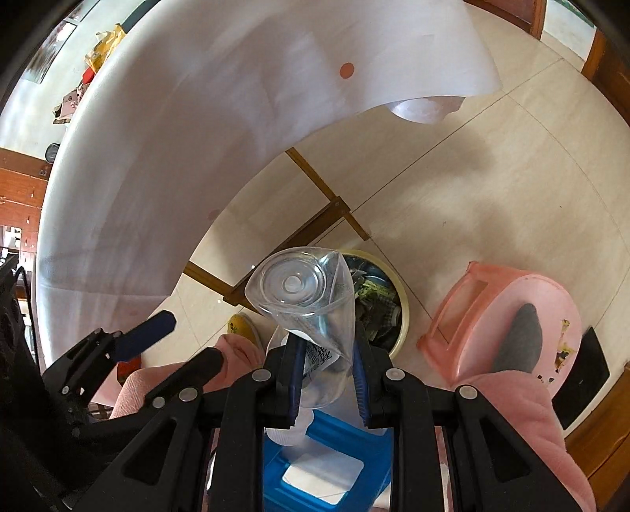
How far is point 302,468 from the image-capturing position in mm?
657

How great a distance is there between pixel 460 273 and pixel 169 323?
2.226 feet

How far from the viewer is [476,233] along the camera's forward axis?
60.2 cm

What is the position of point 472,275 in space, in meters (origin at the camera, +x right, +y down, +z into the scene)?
(0.369, 0.013, 0.529)

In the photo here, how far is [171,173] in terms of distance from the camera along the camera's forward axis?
0.403ft

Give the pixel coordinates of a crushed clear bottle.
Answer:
(310,299)

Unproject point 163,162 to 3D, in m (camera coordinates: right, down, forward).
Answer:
(-0.099, -0.066, 0.112)

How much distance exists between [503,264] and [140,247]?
0.779 meters

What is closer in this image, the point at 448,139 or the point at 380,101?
the point at 380,101

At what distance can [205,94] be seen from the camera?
9.3 cm

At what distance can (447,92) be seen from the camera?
13.5 cm

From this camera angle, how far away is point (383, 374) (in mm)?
75

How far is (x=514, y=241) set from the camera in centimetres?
55.4

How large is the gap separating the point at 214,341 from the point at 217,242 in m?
0.411

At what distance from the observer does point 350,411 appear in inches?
25.82

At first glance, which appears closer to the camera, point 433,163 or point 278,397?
point 278,397

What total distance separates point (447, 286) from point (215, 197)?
629 mm

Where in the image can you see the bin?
[399,311]

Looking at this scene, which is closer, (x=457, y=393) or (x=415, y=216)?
(x=457, y=393)
